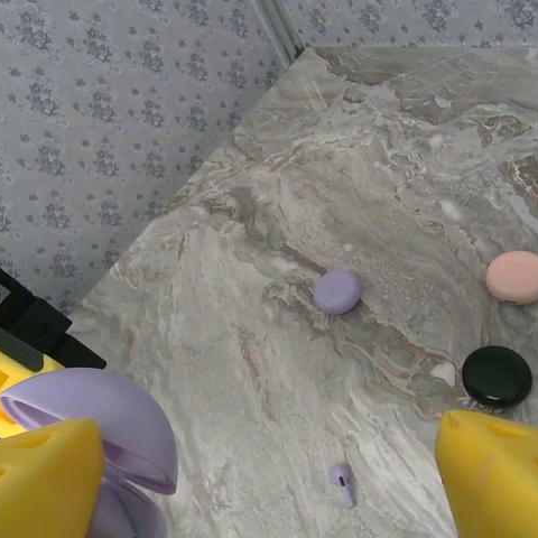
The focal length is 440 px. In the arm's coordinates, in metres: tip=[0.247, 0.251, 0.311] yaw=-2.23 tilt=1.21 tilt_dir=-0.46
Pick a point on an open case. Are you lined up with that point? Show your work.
Open case: at (123, 410)
Going straight down, the gripper lands: below the image
Error right in the image ≈ -0.028 m
Error up in the image ≈ 0.005 m
Image right, in the arm's axes = (cos(yaw), sin(yaw)) = (cos(-2.23), sin(-2.23)) = (-0.612, -0.790)
Image up, in the arm's axes = (-sin(yaw), cos(yaw)) = (0.790, -0.612)
Move = error right * image right + error up * image up = -0.028 * (-0.612, -0.790) + 0.005 * (0.790, -0.612) = (0.021, 0.019) m
New position = tip + move = (0.247, 0.251) + (0.021, 0.019) = (0.268, 0.270) m
Length of the move = sqrt(0.021^2 + 0.019^2) = 0.028 m
Lined up (within 0.02 m)? 0.028 >= 0.02, so no
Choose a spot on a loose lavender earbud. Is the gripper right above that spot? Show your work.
Loose lavender earbud: at (341, 483)
Going straight down, the gripper lands: below the image
Error right in the image ≈ -0.078 m
Error up in the image ≈ 0.063 m
Image right, in the arm's axes = (cos(yaw), sin(yaw)) = (cos(-2.23), sin(-2.23)) = (-0.612, -0.790)
Image up, in the arm's axes = (-sin(yaw), cos(yaw)) = (0.790, -0.612)
Move = error right * image right + error up * image up = -0.078 * (-0.612, -0.790) + 0.063 * (0.790, -0.612) = (0.098, 0.023) m
New position = tip + move = (0.247, 0.251) + (0.098, 0.023) = (0.345, 0.274) m
Length of the move = sqrt(0.098^2 + 0.023^2) = 0.101 m
Lined up (within 0.02 m)? 0.101 >= 0.02, so no
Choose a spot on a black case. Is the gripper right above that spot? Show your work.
Black case: at (497, 376)
Going straight down, the gripper lands: below the image
Error right in the image ≈ 0.059 m
Error up in the image ≈ 0.120 m
Image right, in the arm's axes = (cos(yaw), sin(yaw)) = (cos(-2.23), sin(-2.23)) = (-0.612, -0.790)
Image up, in the arm's axes = (-sin(yaw), cos(yaw)) = (0.790, -0.612)
Move = error right * image right + error up * image up = 0.059 * (-0.612, -0.790) + 0.120 * (0.790, -0.612) = (0.059, -0.120) m
New position = tip + move = (0.247, 0.251) + (0.059, -0.120) = (0.306, 0.131) m
Length of the move = sqrt(0.059^2 + (-0.120)^2) = 0.134 m
Lined up (within 0.02 m)? 0.134 >= 0.02, so no
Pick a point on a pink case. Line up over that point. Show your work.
Pink case: at (519, 277)
Going straight down, the gripper lands: below the image
Error right in the image ≈ 0.102 m
Error up in the image ≈ 0.199 m
Image right, in the arm's axes = (cos(yaw), sin(yaw)) = (cos(-2.23), sin(-2.23)) = (-0.612, -0.790)
Image up, in the arm's axes = (-sin(yaw), cos(yaw)) = (0.790, -0.612)
Move = error right * image right + error up * image up = 0.102 * (-0.612, -0.790) + 0.199 * (0.790, -0.612) = (0.095, -0.202) m
New position = tip + move = (0.247, 0.251) + (0.095, -0.202) = (0.342, 0.049) m
Length of the move = sqrt(0.095^2 + (-0.202)^2) = 0.223 m
Lined up to begin with (within 0.02 m)? 0.223 >= 0.02, so no
